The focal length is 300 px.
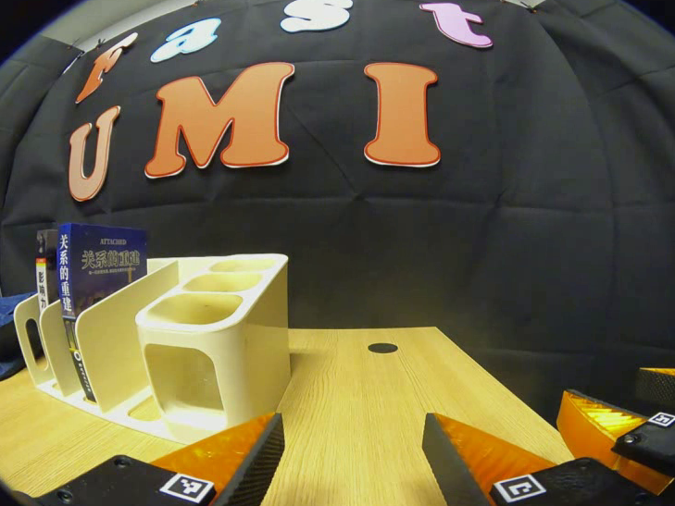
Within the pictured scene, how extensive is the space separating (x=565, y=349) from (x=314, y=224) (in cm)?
74.0

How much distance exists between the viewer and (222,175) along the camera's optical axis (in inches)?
25.04

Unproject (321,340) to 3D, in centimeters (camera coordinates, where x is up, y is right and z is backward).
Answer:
(-20.8, -3.4, -59.5)

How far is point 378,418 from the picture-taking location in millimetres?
306

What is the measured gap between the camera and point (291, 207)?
2.108ft

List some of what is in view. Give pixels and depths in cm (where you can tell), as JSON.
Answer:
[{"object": "table", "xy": [354, 386], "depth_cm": 39.7}, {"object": "cream bookshelf", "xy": [196, 339], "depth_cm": 21.8}, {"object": "dark blue book", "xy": [96, 265], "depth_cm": 28.5}, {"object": "thinner book", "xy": [43, 275]}]

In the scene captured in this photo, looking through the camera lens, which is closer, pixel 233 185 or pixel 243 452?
pixel 243 452

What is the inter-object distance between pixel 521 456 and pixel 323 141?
2.213 ft

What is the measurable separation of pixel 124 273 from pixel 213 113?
0.503 meters

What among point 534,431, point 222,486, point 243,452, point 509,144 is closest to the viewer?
point 222,486

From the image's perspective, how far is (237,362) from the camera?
0.226 meters

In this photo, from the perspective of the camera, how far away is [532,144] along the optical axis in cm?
53.0

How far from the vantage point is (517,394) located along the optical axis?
0.623 metres

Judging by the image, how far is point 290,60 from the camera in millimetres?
603

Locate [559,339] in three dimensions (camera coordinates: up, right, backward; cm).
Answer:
(-23.8, 57.2, -57.4)

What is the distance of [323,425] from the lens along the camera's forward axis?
0.965ft

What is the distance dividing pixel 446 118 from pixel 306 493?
0.785 metres

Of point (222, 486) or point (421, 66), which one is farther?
point (421, 66)
